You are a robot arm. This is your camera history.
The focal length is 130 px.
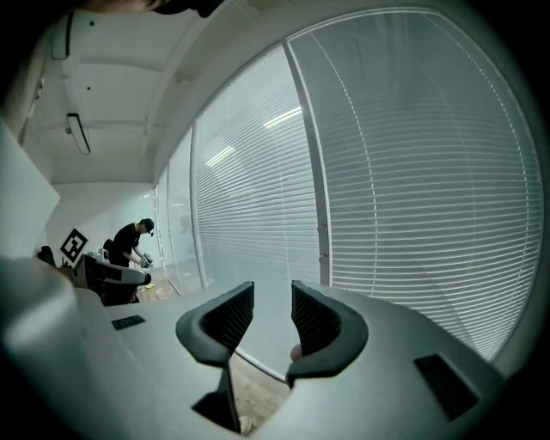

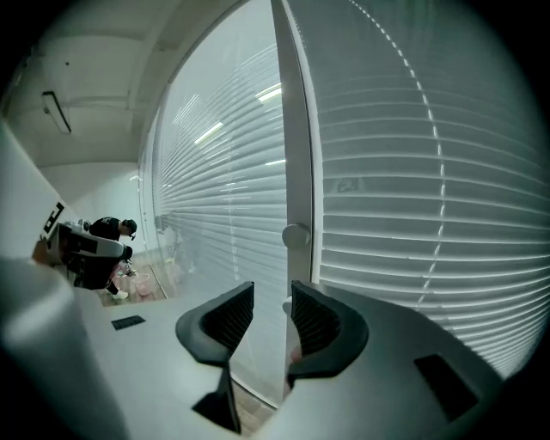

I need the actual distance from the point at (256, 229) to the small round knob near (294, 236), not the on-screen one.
I get 9.7 cm.
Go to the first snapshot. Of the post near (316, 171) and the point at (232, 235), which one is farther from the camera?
The point at (232, 235) is further.
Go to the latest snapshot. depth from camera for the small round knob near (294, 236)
It's 15.1 cm away.
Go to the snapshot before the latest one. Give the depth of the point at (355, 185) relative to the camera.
Maybe 38.0 cm.
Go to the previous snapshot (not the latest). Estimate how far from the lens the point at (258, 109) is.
The camera is 60.1 cm from the point at (258, 109).
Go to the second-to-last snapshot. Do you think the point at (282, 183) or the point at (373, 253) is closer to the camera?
It's the point at (373, 253).
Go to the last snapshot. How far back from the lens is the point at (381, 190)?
Estimated at 11.5 cm.
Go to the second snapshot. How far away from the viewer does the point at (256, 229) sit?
I'd estimate 23.0 cm.
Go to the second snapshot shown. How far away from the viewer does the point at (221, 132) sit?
Roughly 26.2 cm.
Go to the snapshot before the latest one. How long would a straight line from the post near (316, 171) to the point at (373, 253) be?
Estimated: 33.9 cm.
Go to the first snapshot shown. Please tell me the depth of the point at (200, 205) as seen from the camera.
It's 104.5 cm away.
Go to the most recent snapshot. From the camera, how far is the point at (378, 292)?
Maybe 12.3 cm.
